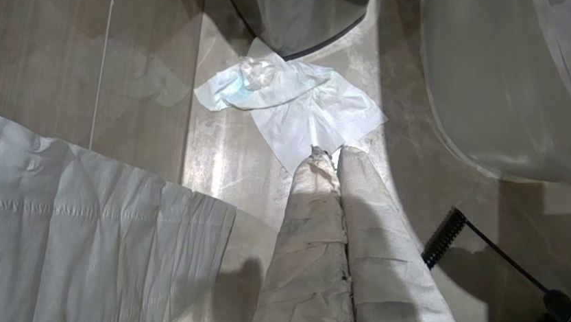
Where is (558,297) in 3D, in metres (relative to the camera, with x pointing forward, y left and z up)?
(0.520, -0.330, -0.164)

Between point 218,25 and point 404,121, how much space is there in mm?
326

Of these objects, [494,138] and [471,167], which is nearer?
[494,138]

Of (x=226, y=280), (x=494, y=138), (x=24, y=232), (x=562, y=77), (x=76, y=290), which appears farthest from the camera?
(x=226, y=280)

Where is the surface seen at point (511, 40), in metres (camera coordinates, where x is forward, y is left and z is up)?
(0.422, -0.213, 0.113)

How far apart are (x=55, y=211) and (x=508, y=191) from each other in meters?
0.673

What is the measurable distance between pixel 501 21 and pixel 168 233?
37.3 cm

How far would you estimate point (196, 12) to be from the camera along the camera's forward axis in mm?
678

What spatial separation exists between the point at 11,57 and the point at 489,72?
0.453 m

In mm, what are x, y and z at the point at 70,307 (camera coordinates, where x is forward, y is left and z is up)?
(186, 90, -62)

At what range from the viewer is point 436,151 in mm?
684

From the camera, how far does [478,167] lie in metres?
0.680

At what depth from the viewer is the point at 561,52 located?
282 mm

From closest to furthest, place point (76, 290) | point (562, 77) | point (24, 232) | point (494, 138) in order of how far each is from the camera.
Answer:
1. point (24, 232)
2. point (76, 290)
3. point (562, 77)
4. point (494, 138)

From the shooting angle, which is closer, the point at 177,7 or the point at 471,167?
the point at 177,7

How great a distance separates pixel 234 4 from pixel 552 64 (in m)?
0.467

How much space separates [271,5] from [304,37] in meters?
0.100

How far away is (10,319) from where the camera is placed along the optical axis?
0.147m

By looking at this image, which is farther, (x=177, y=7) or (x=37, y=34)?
(x=177, y=7)

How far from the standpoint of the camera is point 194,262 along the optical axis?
39.8 cm

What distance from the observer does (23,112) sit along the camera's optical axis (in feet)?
1.010

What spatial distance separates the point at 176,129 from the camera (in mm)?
637

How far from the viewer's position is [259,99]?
67.8cm
